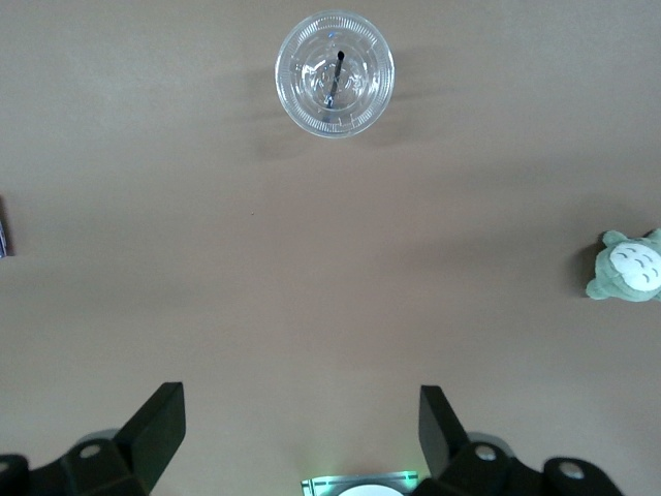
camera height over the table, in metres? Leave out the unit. 0.499
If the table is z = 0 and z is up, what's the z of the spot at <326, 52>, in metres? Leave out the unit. 0.135
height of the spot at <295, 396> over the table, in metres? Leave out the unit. 0.000
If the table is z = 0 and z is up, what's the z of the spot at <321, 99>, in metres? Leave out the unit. 0.132
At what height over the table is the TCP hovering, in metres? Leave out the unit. 0.365
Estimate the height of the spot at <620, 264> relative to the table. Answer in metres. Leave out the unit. 0.054
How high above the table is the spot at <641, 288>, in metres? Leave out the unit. 0.069
